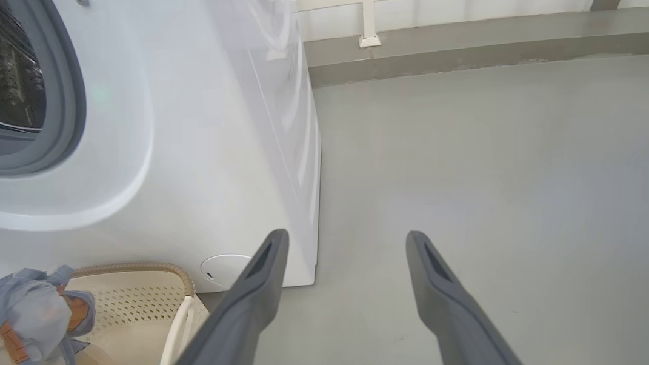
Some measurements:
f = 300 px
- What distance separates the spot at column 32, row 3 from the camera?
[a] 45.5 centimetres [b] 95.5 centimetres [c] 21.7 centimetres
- c
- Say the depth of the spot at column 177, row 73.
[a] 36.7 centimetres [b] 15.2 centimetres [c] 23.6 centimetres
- c
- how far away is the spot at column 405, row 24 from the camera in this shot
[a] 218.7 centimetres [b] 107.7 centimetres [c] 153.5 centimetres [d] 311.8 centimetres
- b
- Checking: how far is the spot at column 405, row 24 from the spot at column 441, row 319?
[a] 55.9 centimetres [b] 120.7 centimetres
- b
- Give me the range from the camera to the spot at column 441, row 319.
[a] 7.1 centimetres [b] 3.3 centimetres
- a
